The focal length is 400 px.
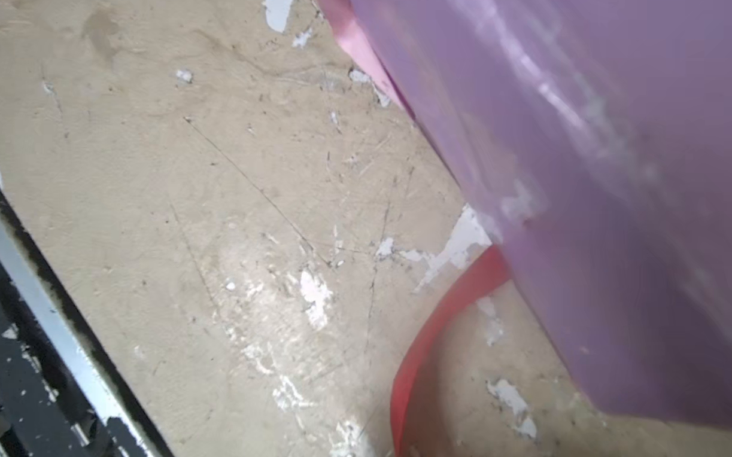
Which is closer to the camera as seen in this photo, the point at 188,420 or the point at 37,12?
the point at 188,420

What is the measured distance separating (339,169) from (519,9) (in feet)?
0.300

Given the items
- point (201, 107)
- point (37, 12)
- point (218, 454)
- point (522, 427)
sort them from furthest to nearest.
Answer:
point (37, 12), point (201, 107), point (218, 454), point (522, 427)

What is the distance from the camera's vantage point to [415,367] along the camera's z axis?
12.4 cm

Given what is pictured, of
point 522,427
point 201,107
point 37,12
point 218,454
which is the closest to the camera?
point 522,427

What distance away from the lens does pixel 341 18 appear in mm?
139

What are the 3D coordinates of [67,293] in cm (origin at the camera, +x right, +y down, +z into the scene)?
(-11.3, 2.4, 16.1)

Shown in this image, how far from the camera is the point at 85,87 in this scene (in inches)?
6.82

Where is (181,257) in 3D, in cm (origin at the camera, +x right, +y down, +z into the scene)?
(-6.6, 1.0, 15.1)

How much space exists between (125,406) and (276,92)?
0.118 meters

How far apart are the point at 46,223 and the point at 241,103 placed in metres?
0.090

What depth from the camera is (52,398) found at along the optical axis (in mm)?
153

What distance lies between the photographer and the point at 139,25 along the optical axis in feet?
0.562

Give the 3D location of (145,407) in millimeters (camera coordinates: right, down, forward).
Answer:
(-77, 60, 145)

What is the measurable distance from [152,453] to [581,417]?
143 mm

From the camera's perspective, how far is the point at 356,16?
13.4 cm

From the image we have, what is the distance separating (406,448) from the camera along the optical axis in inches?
4.76

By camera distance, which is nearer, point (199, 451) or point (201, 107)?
point (199, 451)

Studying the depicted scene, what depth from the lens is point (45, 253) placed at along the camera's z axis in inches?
6.50

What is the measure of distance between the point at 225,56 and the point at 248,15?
0.017 metres

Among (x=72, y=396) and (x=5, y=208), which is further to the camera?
(x=5, y=208)

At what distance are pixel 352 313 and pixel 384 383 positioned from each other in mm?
23

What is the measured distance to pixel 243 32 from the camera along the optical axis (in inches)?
6.27
